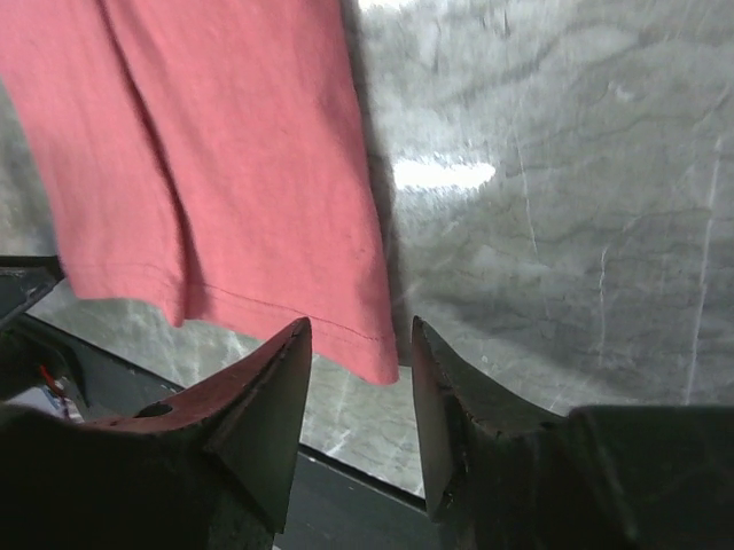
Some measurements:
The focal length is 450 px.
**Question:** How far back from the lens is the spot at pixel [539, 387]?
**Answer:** 6.0 inches

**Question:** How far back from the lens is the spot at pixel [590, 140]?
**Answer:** 4.4 inches

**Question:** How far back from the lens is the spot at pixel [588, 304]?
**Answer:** 5.1 inches

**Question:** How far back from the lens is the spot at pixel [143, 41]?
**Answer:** 7.3 inches

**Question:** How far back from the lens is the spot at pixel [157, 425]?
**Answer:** 2.4 inches

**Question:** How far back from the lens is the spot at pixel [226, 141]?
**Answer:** 7.0 inches

